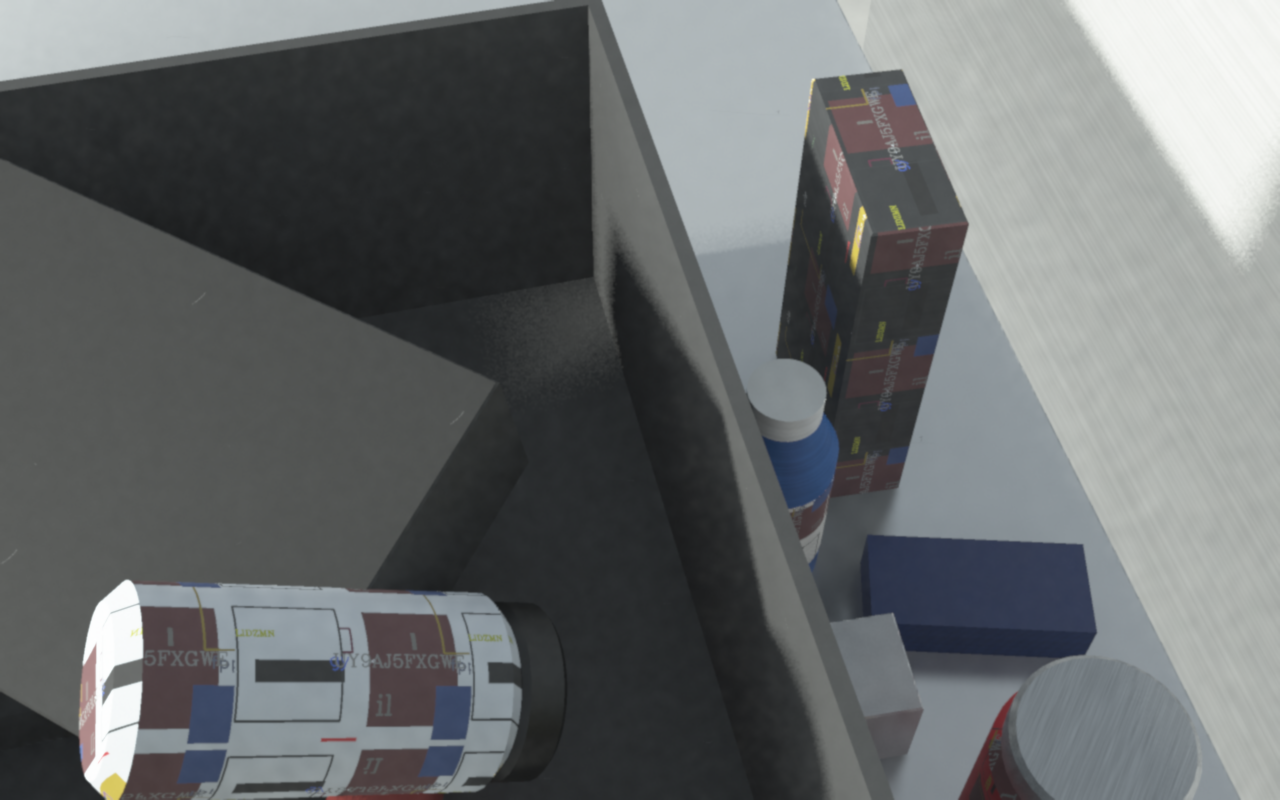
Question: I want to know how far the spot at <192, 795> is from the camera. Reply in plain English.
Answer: The distance from the camera to the spot at <192, 795> comes out to 40.6 centimeters.

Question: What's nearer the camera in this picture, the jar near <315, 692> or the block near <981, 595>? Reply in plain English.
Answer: Of the jar near <315, 692> and the block near <981, 595>, nearest the camera position is the jar.

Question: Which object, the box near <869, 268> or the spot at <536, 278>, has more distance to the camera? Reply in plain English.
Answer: Of the box near <869, 268> and the spot at <536, 278>, the more distant from the viewpoint is the spot at <536, 278>.

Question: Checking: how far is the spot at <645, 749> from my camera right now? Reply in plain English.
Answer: The distance from the camera to the spot at <645, 749> comes out to 59.3 centimeters.

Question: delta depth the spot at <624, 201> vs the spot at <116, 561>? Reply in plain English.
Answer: Seen from the camera, the spot at <624, 201> lies further off than the spot at <116, 561> by about 15.9 centimeters.

